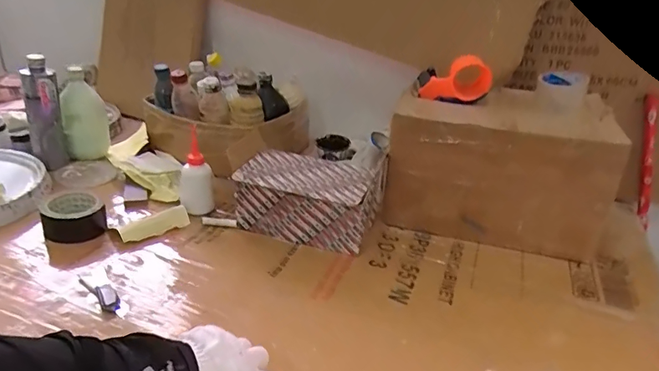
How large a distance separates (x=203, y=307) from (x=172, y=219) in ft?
0.619

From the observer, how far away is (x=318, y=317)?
0.652m

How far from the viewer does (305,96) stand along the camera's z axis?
1023mm

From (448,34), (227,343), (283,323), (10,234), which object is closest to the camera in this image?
(227,343)

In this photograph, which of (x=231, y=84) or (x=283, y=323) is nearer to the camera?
(x=283, y=323)

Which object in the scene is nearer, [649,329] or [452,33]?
[649,329]

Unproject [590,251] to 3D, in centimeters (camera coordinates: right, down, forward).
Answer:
(43.0, 11.0, 78.4)

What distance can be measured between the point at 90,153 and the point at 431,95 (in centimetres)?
63.5

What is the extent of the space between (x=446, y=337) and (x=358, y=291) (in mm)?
140

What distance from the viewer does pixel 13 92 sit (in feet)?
3.141

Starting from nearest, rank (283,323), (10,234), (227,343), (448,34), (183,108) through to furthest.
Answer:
(227,343) → (283,323) → (10,234) → (183,108) → (448,34)

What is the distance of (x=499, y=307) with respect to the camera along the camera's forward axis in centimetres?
70.0

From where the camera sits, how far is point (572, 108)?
2.708 feet

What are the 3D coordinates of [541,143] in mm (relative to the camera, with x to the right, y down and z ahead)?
(322, -64, 722)

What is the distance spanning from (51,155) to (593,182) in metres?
0.894

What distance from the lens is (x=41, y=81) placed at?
721 millimetres

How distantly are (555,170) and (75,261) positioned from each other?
2.443ft

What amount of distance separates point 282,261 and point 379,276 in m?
0.156

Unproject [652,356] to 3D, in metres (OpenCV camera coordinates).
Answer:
(0.421, 0.223, 0.619)

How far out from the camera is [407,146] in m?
0.793

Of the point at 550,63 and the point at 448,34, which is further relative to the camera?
the point at 448,34

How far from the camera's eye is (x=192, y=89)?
85.5cm

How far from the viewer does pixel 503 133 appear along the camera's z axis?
72.3 cm
